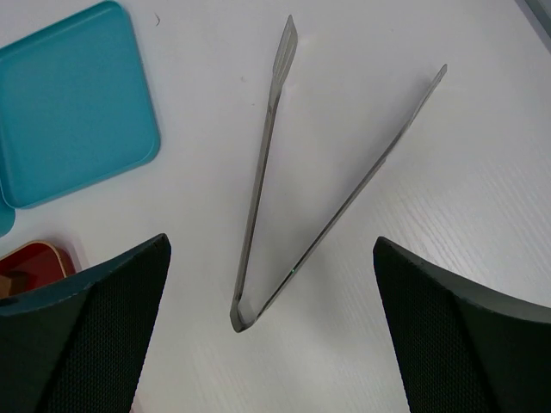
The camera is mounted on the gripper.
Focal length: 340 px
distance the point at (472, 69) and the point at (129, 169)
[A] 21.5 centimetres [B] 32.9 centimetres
B
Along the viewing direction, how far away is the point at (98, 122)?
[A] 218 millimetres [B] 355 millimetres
B
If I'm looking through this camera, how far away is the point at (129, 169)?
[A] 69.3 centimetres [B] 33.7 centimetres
B
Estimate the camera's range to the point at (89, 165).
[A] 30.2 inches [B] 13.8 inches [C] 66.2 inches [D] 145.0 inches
B
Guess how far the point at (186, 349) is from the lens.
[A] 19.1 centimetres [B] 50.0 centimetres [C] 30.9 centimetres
C
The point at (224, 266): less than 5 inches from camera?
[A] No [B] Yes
A
